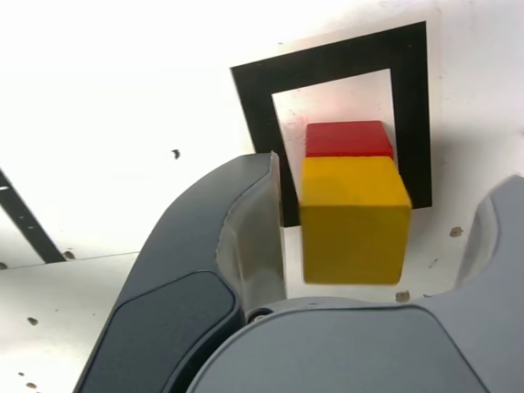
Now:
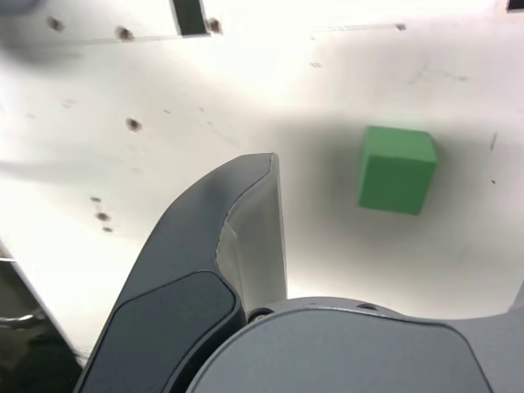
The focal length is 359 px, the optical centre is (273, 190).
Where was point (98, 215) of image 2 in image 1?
[27, 385]
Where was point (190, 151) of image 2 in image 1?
[85, 334]
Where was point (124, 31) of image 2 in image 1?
[1, 264]
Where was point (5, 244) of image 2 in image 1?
out of view
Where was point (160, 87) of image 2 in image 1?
[44, 295]
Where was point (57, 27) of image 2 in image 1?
out of view
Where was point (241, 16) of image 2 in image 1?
[86, 248]
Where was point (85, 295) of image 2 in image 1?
out of view
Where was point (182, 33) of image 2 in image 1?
[47, 261]
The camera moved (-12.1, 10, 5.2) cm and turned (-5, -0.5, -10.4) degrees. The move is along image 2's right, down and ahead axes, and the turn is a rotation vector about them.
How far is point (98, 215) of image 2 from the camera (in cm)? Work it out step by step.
In image 1: (27, 385)
Lens distortion: small
With the camera's turn undone = (27, 385) rotated by (5, 0.5, 10.4) degrees = (13, 301)
Parallax in y = 301 - 215 = 86 px
Pixels from centre = 301 - 190 = 111 px
Depth = (focal length · move down - pixels from centre · move ahead) / parallax = (359 · 10 - 111 · 5.2) / 86 = (3590 - 577.2) / 86 = 3012.8 / 86 = 35.0 cm
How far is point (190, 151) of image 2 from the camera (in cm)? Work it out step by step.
In image 1: (85, 334)
Lens distortion: small
With the camera's turn undone = (85, 334) rotated by (5, 0.5, 10.4) degrees = (74, 264)
Parallax in x = 74 - 190 = -116 px
Pixels from centre = 74 - 273 = -199 px
Depth = (focal length · move right - pixels from centre · move ahead) / parallax = (359 · (-12.1) - (-199) · 5.2) / (-116) = (-4343.9 - (-1034.8)) / (-116) = -3309.1 / (-116) = 28.5 cm
